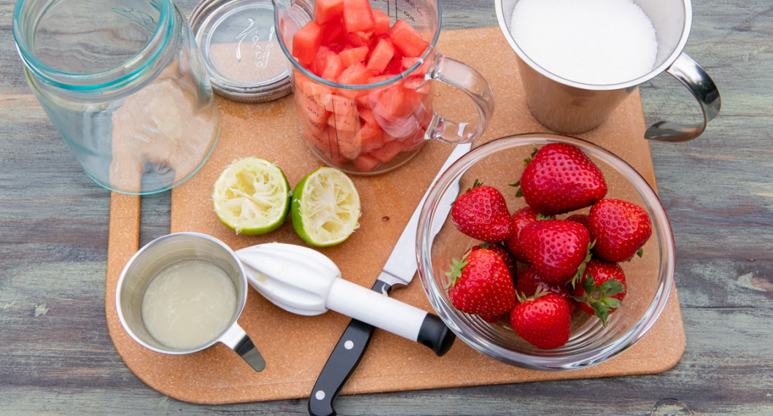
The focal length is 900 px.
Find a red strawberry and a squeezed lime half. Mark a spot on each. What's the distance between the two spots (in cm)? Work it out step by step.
Red strawberry: pixel (561, 180), depth: about 56.4 cm
Squeezed lime half: pixel (325, 207), depth: about 61.6 cm
Gap in the image plane: about 15.2 cm
Depth gap = 61.6 - 56.4 = 5.2 cm
Total distance = sqrt(gap in the image plane^2 + depth gap^2) = sqrt(15.2^2 + 5.2^2) = 16.1 cm
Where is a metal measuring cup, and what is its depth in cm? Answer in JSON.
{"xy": [172, 256], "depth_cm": 59.8}
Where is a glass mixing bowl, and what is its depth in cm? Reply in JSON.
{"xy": [583, 324], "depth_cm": 58.5}
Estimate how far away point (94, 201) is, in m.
0.658
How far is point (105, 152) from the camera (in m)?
0.637
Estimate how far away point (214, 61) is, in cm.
67.4
